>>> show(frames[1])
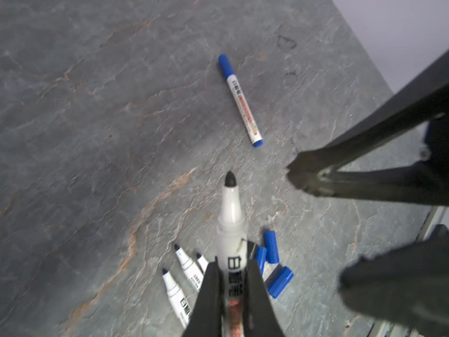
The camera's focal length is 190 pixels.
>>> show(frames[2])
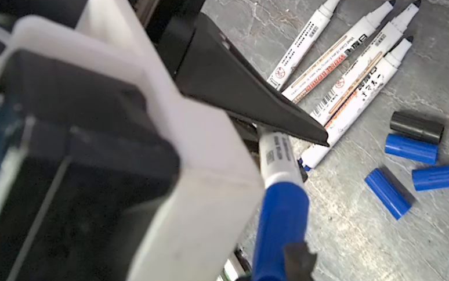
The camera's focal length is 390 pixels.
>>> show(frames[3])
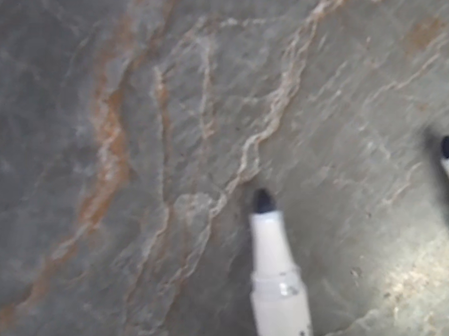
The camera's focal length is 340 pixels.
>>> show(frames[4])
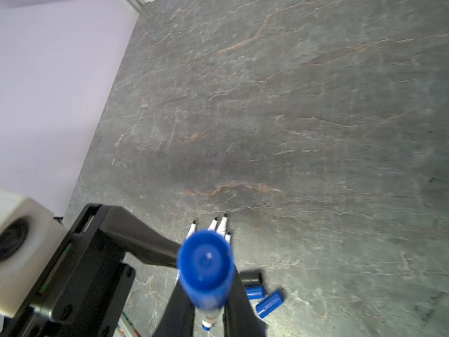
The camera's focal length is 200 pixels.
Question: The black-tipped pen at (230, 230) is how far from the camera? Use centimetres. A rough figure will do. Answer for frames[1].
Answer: roughly 8 cm

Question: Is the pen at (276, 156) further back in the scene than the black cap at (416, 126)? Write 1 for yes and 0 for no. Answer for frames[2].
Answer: 0

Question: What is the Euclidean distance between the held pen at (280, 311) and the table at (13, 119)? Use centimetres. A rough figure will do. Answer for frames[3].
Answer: roughly 8 cm

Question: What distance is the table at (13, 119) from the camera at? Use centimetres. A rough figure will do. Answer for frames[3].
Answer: roughly 10 cm

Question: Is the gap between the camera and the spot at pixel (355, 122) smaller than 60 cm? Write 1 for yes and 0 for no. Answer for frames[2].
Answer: 1

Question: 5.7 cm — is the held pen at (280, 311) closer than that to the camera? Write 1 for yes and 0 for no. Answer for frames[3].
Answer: 0

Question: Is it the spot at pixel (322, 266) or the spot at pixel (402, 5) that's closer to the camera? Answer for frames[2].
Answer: the spot at pixel (402, 5)

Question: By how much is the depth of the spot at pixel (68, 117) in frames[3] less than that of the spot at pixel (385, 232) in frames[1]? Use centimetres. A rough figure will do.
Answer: 22 cm

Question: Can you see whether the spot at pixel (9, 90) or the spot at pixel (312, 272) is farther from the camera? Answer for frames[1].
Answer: the spot at pixel (312, 272)

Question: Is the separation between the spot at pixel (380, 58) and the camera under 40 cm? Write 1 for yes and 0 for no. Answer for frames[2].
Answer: 1

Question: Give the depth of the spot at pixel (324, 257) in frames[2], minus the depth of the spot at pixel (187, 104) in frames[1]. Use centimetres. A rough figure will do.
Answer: 7 cm

